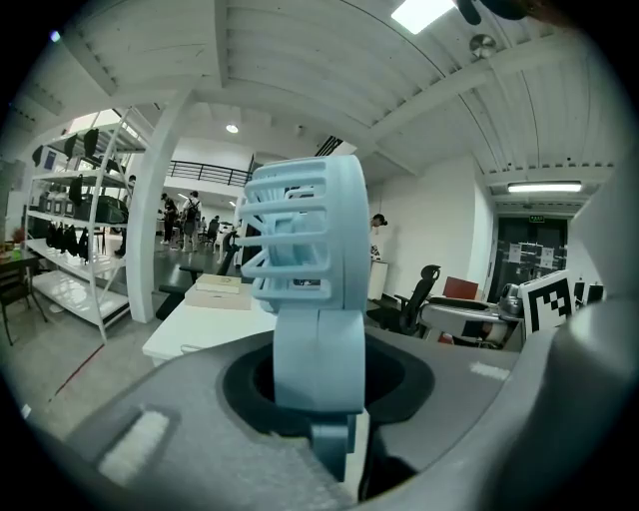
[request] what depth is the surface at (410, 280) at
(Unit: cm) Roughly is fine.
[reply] From the viewpoint of this photo, the surface at (410, 280) is 227 cm away.
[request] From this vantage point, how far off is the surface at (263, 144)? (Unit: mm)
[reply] The distance from the camera to the surface at (263, 144) is 5299 mm.
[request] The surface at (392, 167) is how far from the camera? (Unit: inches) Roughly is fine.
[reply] Relative to the camera, the surface at (392, 167) sits at a depth of 97 in.
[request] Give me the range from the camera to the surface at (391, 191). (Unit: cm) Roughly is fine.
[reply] Seen from the camera, the surface at (391, 191) lies at a depth of 284 cm.
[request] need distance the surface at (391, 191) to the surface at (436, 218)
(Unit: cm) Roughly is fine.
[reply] The actual distance between the surface at (391, 191) and the surface at (436, 218) is close to 119 cm.
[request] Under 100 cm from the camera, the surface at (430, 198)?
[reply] nope
